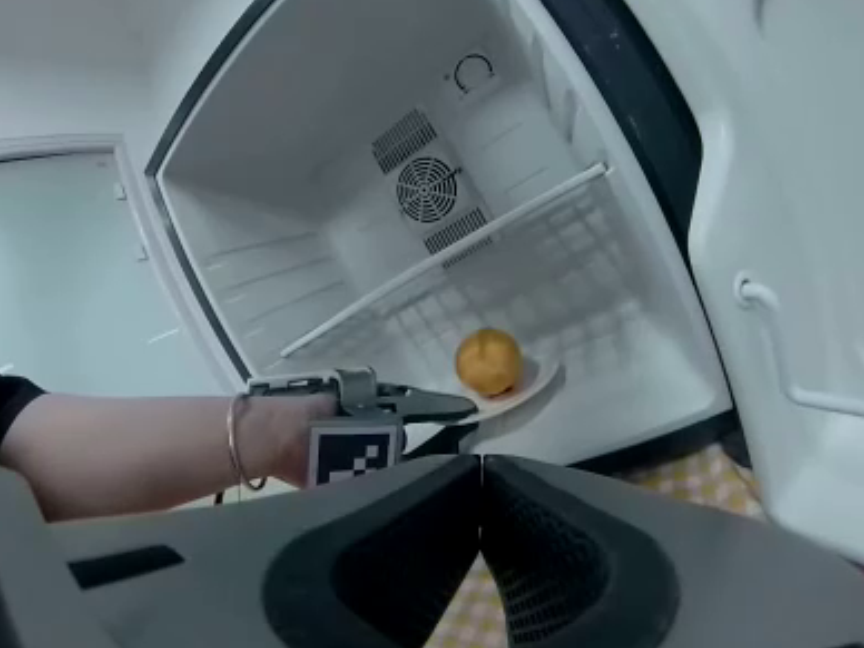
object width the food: 71 millimeters
